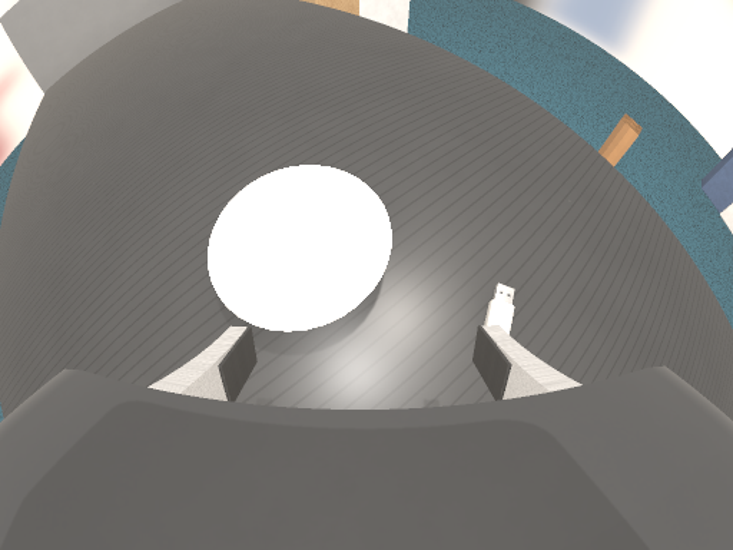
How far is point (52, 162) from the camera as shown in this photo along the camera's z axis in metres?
0.261

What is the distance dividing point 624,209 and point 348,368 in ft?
0.952

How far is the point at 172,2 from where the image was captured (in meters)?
0.589

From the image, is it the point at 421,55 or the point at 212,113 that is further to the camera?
the point at 421,55

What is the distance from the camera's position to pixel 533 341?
0.548 feet

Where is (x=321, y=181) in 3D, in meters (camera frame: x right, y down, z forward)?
(-0.030, -0.062, 0.191)

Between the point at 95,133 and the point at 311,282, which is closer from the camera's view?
the point at 311,282

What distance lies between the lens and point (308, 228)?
0.194 metres

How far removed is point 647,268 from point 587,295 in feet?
0.311

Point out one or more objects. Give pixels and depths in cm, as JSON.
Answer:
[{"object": "bowl", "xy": [299, 248], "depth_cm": 18.8}, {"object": "USB stick", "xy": [501, 308], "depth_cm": 16.6}]

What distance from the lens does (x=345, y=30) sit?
33.8cm

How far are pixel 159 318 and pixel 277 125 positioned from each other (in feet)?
0.628

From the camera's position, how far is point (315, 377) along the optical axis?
161 millimetres

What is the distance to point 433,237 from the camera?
0.643 ft

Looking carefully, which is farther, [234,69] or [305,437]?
[234,69]

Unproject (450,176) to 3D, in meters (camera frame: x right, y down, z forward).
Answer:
(0.064, -0.076, 0.218)

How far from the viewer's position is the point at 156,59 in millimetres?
355

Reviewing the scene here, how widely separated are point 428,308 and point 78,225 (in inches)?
13.60
